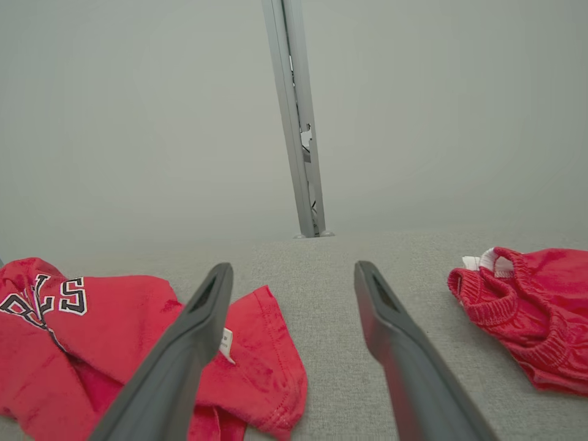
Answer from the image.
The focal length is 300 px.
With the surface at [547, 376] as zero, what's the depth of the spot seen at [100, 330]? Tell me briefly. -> Roughly 75 millimeters farther from the camera.
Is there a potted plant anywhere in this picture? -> No, there isn't.
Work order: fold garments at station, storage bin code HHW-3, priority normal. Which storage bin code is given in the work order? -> HHW-3
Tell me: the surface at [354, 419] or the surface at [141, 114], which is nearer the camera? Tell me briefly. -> The surface at [354, 419] is closer.
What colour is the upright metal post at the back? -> Silver-grey
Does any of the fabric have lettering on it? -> Yes, it does.
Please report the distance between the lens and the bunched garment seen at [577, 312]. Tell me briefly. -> About 208 millimeters from the camera.
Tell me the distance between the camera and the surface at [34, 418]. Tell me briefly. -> It's roughly 202 millimeters from the lens.
